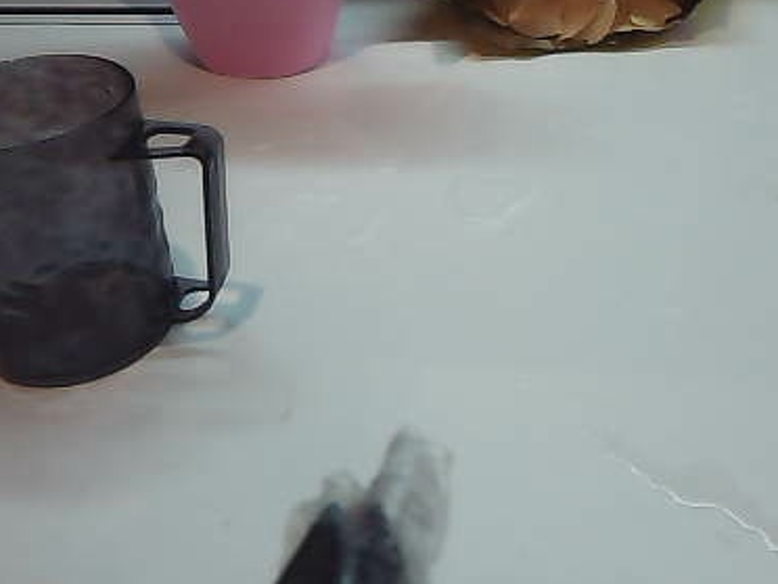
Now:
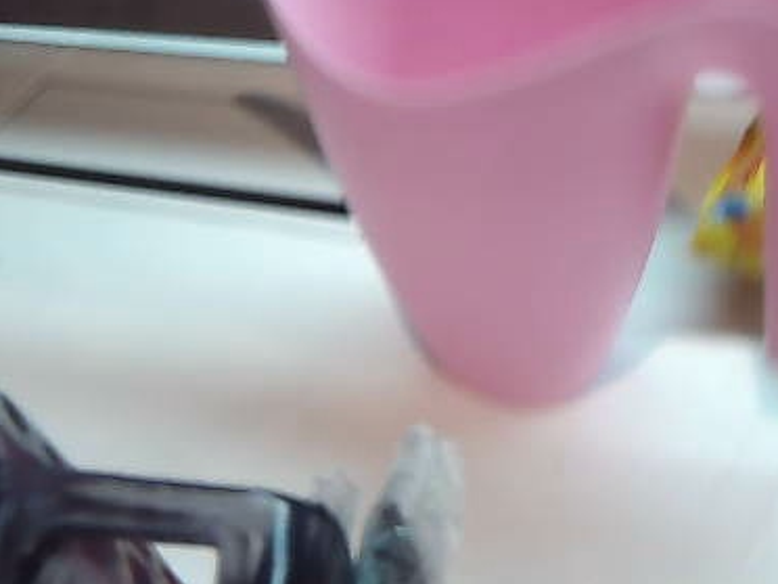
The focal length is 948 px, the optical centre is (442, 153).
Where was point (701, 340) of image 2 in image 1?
[394, 43]
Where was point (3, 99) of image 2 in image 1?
out of view
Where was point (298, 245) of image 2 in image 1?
[86, 27]
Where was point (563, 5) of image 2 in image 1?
out of view
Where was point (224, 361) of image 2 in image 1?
hidden
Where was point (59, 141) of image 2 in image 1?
out of view
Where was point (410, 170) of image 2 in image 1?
out of view
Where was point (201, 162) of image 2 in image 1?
out of view
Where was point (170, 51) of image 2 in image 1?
out of view
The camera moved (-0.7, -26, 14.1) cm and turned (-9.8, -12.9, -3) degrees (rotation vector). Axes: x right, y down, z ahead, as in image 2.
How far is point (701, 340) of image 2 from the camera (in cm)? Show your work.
Match in image 1: (394, 43)
Lens distortion: small
Without the rotation = (394, 43) rotated by (9.8, 12.9, 3) degrees = (622, -127)
Disparity in y = -127 - 340 = -467 px
Pixels from centre = -127 - 153 = -280 px
Depth = (focal length × move down - pixels from centre × move ahead) / disparity = (948 × (-26) - (-280) × 14.1) / (-467) = (-24648 - (-3948)) / (-467) = -20700 / (-467) = 44.3 cm
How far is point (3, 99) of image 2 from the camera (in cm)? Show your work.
Match in image 1: out of view, so can't triangulate
Estimated depth ≈ 69.3 cm
